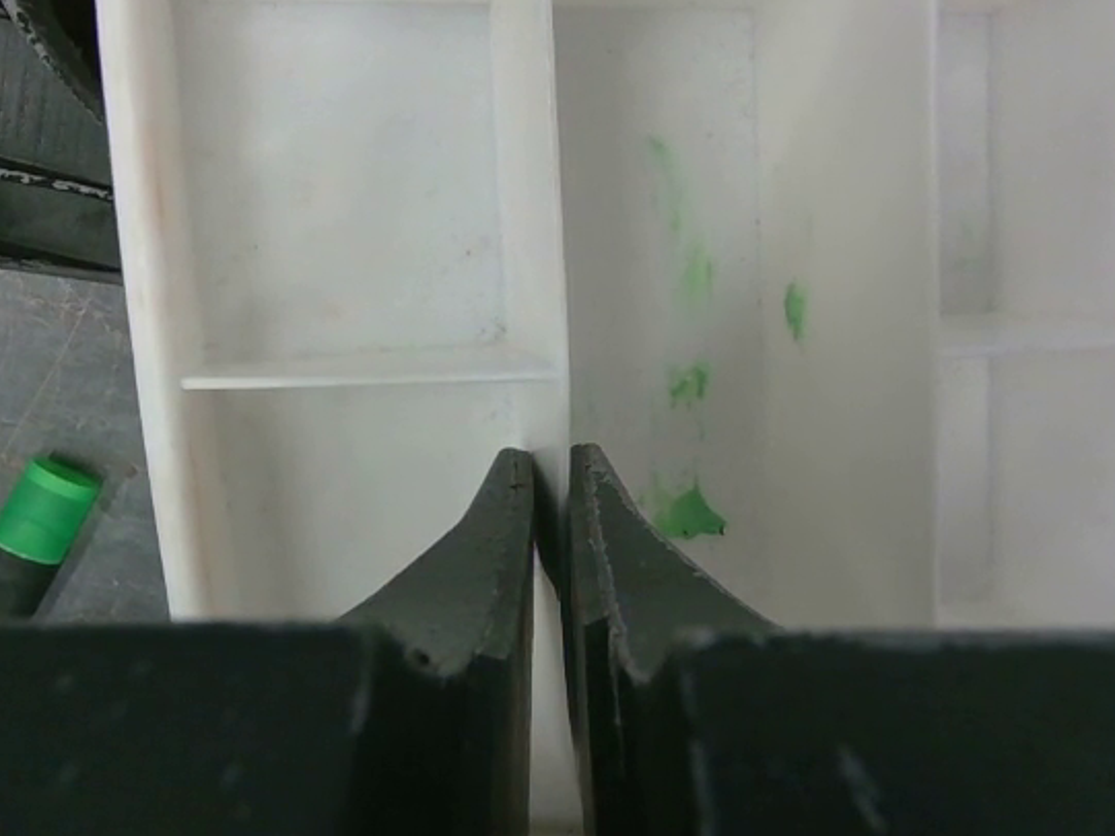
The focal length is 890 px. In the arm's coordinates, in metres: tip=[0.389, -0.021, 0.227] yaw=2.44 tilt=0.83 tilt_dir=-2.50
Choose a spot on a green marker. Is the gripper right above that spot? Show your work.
Green marker: at (38, 524)
Where the gripper would land: (521, 434)
Gap right in the picture: about -0.144 m
Gap up in the picture: about -0.056 m
Picture right, in the arm's axes = (cos(yaw), sin(yaw)) = (cos(2.44), sin(2.44)) = (-0.764, 0.645)
Picture up, in the arm's axes = (-sin(yaw), cos(yaw)) = (-0.645, -0.764)
Move = gap right * picture right + gap up * picture up = -0.144 * (-0.764, 0.645) + (-0.056) * (-0.645, -0.764) = (0.146, -0.050) m
Target = tip + move = (0.389, -0.021) + (0.146, -0.050) = (0.535, -0.071) m
Distance to move = sqrt(0.146^2 + (-0.050)^2) = 0.154 m
Lined up (within 0.02 m)? 0.154 >= 0.02, so no
